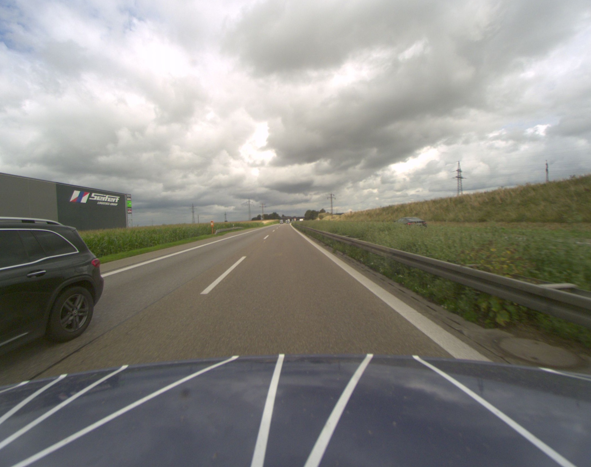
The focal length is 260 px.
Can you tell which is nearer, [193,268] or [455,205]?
[193,268]

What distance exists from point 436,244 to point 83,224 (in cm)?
9103

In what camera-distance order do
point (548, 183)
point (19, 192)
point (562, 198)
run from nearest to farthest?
point (562, 198) → point (548, 183) → point (19, 192)

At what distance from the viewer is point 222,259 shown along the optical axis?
38.0 feet

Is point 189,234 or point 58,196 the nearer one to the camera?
point 189,234

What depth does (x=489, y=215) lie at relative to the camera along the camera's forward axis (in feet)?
103

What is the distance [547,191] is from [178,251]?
114 feet

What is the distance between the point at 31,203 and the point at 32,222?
15.0ft

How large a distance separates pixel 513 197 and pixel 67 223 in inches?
3618

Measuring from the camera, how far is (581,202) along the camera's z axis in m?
22.9

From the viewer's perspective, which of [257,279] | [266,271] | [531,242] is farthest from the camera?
[266,271]

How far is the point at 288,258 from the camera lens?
11.5 m

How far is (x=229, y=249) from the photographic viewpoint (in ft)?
51.3

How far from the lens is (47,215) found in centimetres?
5980

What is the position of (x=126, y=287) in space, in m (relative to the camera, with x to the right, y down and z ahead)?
(-4.54, 1.45, 6.81)

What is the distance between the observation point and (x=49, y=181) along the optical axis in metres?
60.5

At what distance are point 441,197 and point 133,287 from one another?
51.7m

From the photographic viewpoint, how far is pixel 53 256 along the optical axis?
339 centimetres

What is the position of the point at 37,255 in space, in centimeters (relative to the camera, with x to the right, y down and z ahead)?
(-331, 28, 318)

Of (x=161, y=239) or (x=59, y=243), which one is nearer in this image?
(x=59, y=243)

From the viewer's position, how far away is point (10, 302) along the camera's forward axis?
8.82 feet

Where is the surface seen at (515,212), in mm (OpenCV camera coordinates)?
(22564, -2242, 28151)

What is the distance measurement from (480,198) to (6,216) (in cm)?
8610
